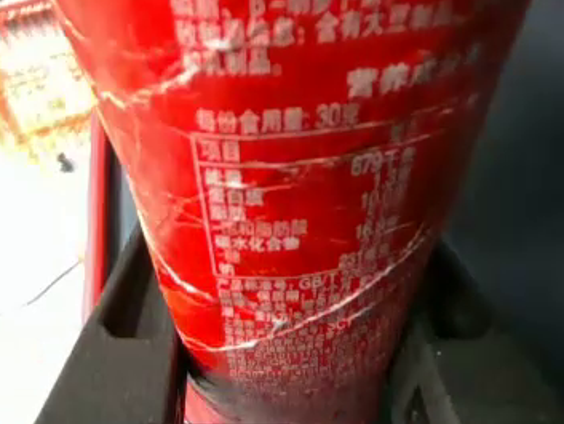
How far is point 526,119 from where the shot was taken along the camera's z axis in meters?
0.288

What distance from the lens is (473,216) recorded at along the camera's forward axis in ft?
0.815

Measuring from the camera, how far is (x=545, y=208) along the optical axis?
25.0cm

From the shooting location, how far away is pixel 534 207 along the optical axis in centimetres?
25.1

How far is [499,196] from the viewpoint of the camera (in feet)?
0.838

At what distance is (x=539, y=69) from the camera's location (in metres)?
0.316

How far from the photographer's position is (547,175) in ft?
0.862
